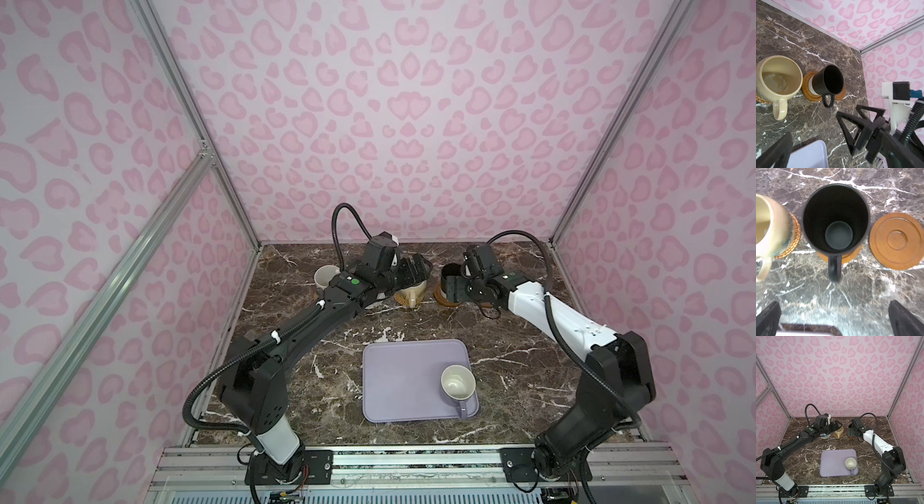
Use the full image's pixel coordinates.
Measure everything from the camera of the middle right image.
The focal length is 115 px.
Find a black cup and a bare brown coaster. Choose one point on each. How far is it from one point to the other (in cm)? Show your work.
Black cup: pixel (835, 219), depth ≈ 23.8 cm
Bare brown coaster: pixel (898, 240), depth ≈ 23.1 cm
Offset in the image plane ≈ 13.3 cm
Depth offset = 23.8 − 23.1 = 0.7 cm
Total distance = √(offset in the image plane² + depth offset²) = √(13.3² + 0.7²) = 13.3 cm
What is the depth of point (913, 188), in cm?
25.4
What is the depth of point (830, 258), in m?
0.15
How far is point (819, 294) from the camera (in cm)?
23.8
